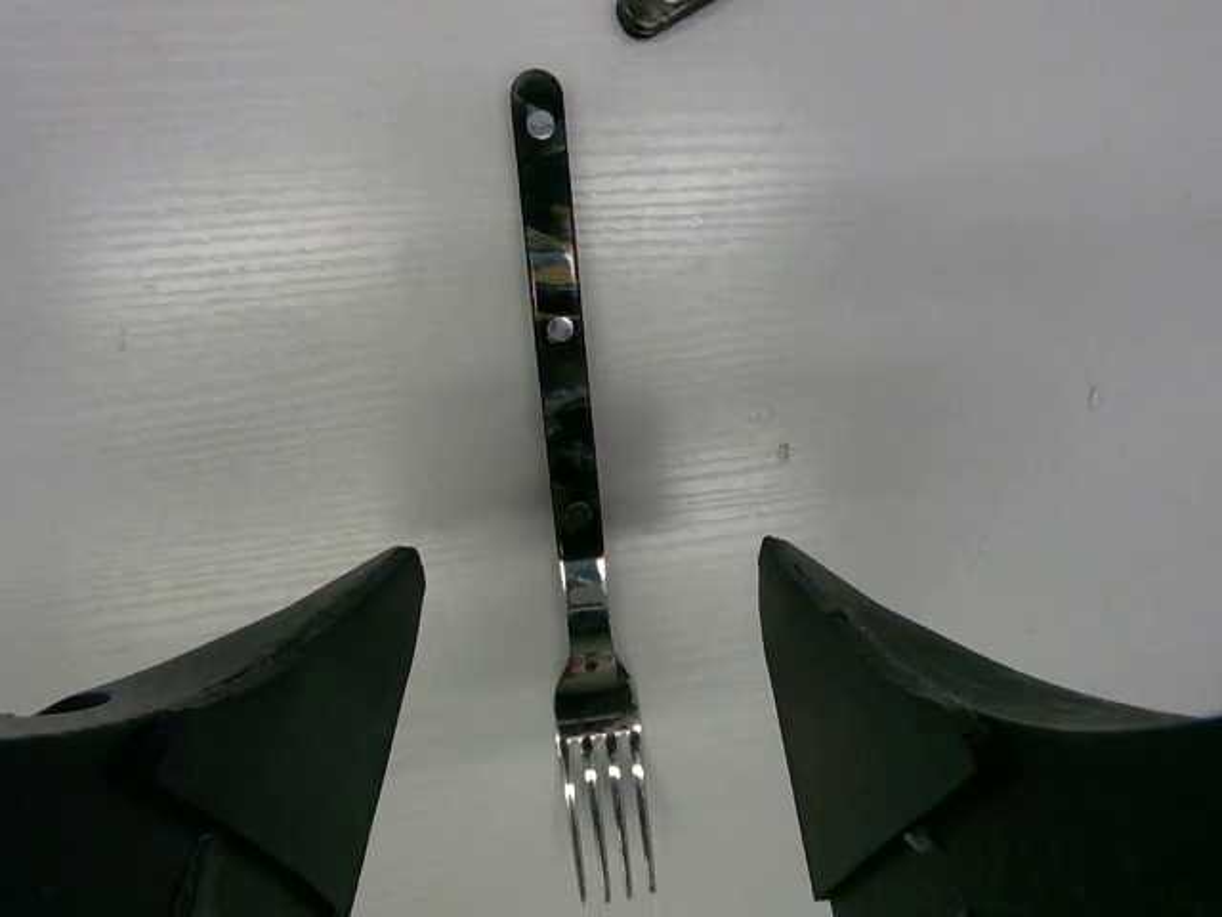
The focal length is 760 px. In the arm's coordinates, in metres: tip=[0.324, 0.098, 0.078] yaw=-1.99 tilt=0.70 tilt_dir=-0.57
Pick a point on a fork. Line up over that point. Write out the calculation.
Fork: pixel (600, 736)
Where the gripper would land: (573, 509)
Gap right in the picture ≈ 0.007 m
Gap up in the picture ≈ -0.070 m
Picture right, in the arm's axes = (cos(yaw), sin(yaw)) = (cos(-1.99), sin(-1.99)) = (-0.407, -0.913)
Picture up, in the arm's axes = (-sin(yaw), cos(yaw)) = (0.913, -0.407)
Move = gap right · picture right + gap up · picture up = 0.007 · (-0.407, -0.913) + (-0.070) · (0.913, -0.407) = (-0.067, 0.022) m
Target = tip + move = (0.324, 0.098) + (-0.067, 0.022) = (0.257, 0.120) m
Length of the move = √((-0.067)² + 0.022²) = 0.071 m
Lined up to begin with (within 0.02 m)? 0.071 ≥ 0.02, so no
